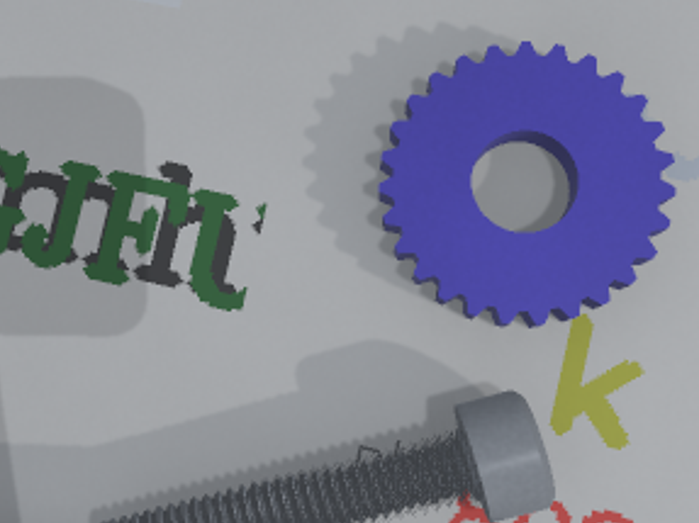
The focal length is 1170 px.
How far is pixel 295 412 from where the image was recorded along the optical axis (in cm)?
16.2

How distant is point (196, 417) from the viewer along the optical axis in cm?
16.2

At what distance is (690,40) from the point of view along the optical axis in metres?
0.167

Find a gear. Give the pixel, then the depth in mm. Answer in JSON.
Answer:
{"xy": [588, 154], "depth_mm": 158}

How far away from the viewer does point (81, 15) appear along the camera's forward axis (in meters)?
0.169

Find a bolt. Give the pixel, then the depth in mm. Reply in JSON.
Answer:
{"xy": [293, 512], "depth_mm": 150}

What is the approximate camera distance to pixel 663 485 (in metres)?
0.160

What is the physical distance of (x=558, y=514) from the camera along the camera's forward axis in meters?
0.160

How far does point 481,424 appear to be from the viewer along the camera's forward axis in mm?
148

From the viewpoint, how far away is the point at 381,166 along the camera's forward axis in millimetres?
163

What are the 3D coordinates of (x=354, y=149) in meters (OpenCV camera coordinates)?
(0.001, -0.016, 0.166)
